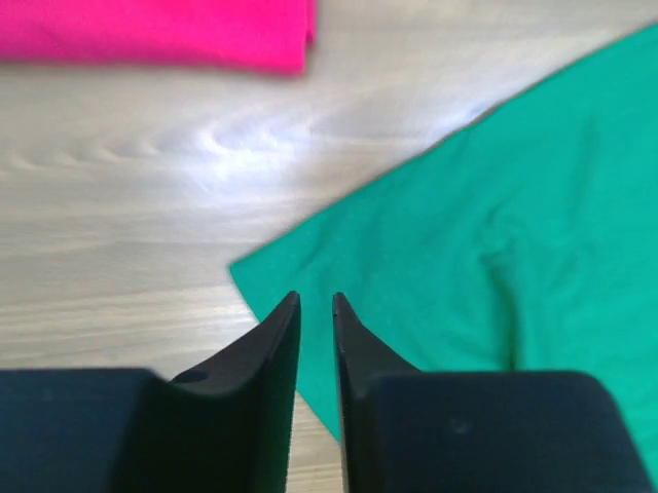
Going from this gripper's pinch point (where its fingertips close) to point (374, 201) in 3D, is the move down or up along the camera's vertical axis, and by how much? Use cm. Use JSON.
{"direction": "up", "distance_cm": 4.8}

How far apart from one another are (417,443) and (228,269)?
23.2cm

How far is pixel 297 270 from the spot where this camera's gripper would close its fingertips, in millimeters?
102

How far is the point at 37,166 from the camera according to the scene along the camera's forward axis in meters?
0.237

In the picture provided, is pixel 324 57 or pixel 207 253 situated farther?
pixel 207 253

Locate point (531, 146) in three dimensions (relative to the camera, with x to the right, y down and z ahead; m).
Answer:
(0.118, -0.062, 0.237)

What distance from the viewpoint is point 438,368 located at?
264 mm

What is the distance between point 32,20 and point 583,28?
293 mm

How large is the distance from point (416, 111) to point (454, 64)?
3.4 cm

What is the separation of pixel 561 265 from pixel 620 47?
0.130m

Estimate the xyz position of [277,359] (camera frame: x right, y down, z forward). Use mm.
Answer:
(-12, 24, 88)

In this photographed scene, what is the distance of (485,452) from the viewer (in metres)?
0.030

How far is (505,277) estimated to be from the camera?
252mm

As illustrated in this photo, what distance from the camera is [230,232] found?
0.810 feet

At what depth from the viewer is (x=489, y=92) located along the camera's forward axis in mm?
234

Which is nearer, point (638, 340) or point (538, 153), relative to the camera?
point (538, 153)

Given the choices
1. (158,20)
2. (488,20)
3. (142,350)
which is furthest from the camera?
(142,350)

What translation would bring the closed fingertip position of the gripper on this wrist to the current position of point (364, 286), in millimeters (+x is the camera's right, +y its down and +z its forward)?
(27, 3, 104)

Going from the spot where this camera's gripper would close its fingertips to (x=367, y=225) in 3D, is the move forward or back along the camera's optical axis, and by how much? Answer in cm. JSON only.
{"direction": "forward", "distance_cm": 9.5}

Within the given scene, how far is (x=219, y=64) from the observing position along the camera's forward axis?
21.0 cm

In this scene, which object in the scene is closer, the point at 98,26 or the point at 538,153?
the point at 98,26

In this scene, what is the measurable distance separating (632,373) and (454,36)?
9.73 inches

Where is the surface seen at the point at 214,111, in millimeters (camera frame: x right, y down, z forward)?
(-68, -81, 233)

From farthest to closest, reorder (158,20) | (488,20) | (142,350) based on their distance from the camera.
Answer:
(142,350) > (488,20) > (158,20)

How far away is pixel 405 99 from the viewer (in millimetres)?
234

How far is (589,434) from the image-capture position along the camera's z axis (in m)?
0.030

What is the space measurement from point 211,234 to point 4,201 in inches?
4.93
